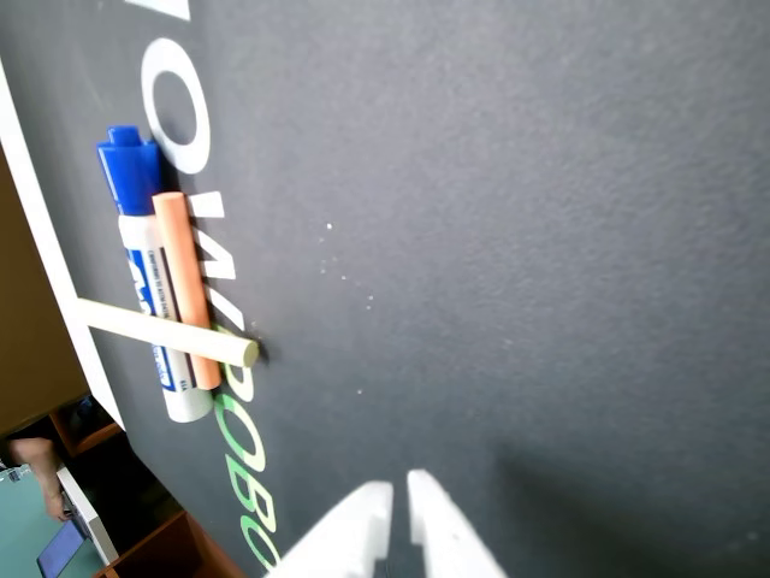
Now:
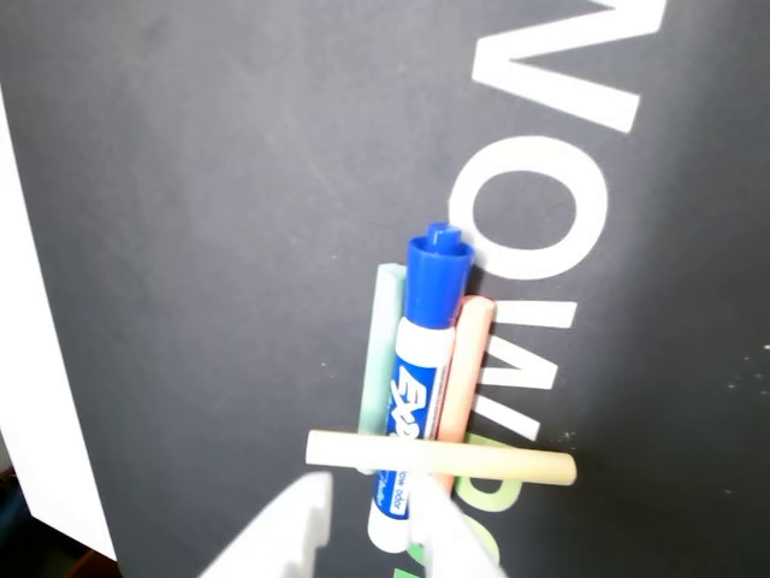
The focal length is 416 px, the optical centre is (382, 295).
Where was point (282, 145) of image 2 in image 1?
[83, 82]
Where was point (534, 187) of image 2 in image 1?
[171, 87]
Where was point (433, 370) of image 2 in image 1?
[138, 252]
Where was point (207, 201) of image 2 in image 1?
[74, 134]
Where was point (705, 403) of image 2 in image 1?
[311, 291]
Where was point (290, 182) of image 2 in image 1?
[92, 110]
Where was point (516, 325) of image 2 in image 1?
[205, 218]
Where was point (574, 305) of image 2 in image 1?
[219, 194]
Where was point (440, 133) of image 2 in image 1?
[127, 52]
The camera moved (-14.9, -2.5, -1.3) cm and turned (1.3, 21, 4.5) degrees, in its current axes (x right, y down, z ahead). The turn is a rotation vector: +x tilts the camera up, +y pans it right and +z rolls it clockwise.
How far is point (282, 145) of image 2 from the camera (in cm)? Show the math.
Match in image 1: (83, 82)
Lens distortion: small
Without the rotation = (83, 82) rotated by (-1.3, -21, -4.5) degrees = (-271, 37)
Disparity in x = -271 - 282 = -553 px
Pixels from centre = -271 - 382 = -653 px
Depth = (focal length * move right - pixels from centre * move ahead) / disparity = (416 * (-14.9) - (-653) * (-1.3)) / (-553) = (-6198.4 - 848.9) / (-553) = -7047.3 / (-553) = 12.7 cm
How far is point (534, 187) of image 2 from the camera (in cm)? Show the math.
Match in image 1: (171, 87)
Lens distortion: small
Without the rotation = (171, 87) rotated by (-1.3, -21, -4.5) degrees = (-97, 61)
Disparity in x = -97 - 534 = -631 px
Pixels from centre = -97 - 382 = -479 px
Depth = (focal length * move right - pixels from centre * move ahead) / disparity = (416 * (-14.9) - (-479) * (-1.3)) / (-631) = (-6198.4 - 622.7) / (-631) = -6821.1 / (-631) = 10.8 cm
